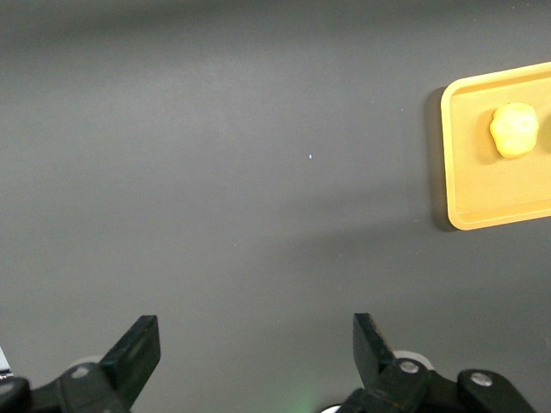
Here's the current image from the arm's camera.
From where the camera sits, does the potato located at (516, 129) lie nearer than the spot at (46, 276)? Answer yes or no. yes
From where the camera sits, does the tray located at (461, 184) lie nearer than the spot at (210, 400)? Answer yes or no. yes
From where the camera sits, does the spot at (529, 312) lie nearer than the spot at (281, 104)? Answer yes or no. no
From where the camera sits, does the spot at (184, 341) lie nearer than the spot at (424, 32)? Answer yes or no. no
